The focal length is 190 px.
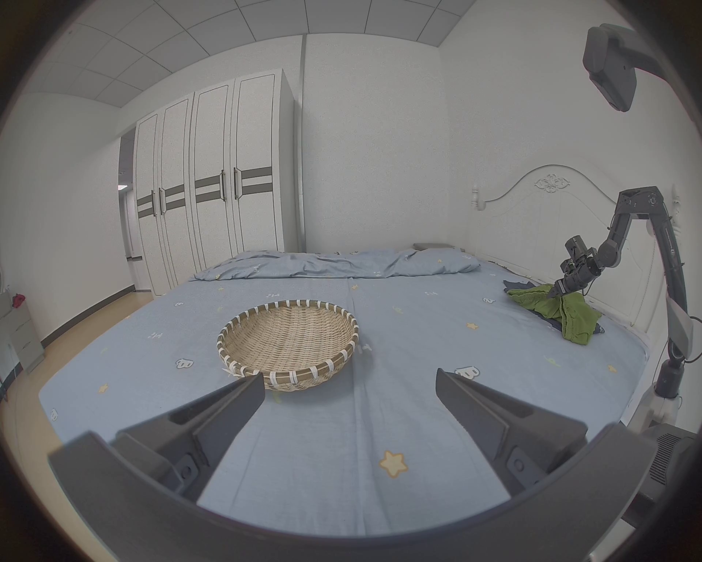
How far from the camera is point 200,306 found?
0.599 metres

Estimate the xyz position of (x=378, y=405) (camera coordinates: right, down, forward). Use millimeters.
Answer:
(44, 200, 271)

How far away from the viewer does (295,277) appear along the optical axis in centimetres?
89.5

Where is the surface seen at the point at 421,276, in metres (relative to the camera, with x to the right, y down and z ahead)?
(0.341, -0.023, 0.895)

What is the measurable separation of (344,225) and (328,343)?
5.237 ft

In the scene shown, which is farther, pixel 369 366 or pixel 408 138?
pixel 408 138

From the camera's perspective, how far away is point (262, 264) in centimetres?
93.5

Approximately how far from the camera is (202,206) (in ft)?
3.968

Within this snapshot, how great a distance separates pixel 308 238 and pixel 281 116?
112.6 centimetres

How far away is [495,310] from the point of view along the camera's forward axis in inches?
21.69

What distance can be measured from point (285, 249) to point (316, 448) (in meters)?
1.396

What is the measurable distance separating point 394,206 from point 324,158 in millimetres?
837

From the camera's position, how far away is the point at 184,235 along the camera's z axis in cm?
126.0

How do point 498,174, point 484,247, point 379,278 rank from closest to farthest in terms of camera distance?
point 379,278, point 498,174, point 484,247

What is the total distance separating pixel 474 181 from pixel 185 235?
2.480 m

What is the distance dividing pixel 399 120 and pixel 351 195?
37.41 inches

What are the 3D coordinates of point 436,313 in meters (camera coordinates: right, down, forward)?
(0.266, 0.100, 0.558)

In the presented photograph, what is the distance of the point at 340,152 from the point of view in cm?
161.7

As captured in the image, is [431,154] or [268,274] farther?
[431,154]

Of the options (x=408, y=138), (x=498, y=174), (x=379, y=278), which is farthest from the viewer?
(x=408, y=138)

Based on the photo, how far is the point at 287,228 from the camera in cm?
147.5

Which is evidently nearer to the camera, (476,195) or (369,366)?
(369,366)

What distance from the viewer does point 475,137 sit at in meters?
1.173
